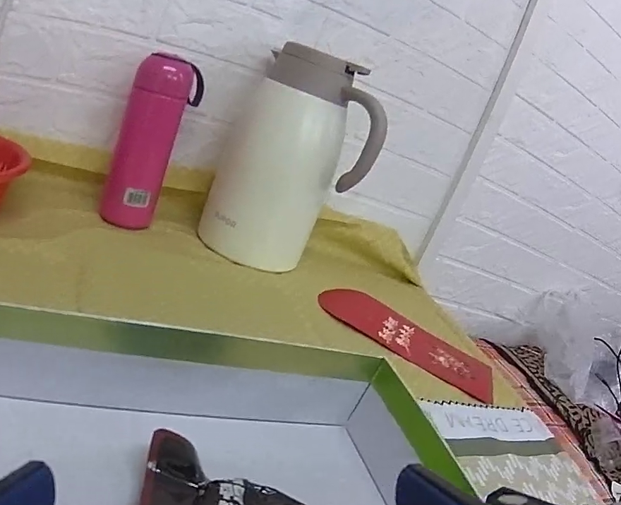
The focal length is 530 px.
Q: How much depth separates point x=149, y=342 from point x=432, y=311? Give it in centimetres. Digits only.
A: 43.5
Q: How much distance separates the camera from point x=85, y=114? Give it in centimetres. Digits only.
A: 57.8
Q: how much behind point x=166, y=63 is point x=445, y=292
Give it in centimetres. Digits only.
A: 39.5
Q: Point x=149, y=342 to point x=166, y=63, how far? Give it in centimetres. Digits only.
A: 35.3
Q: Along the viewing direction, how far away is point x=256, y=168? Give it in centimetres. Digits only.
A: 58.4
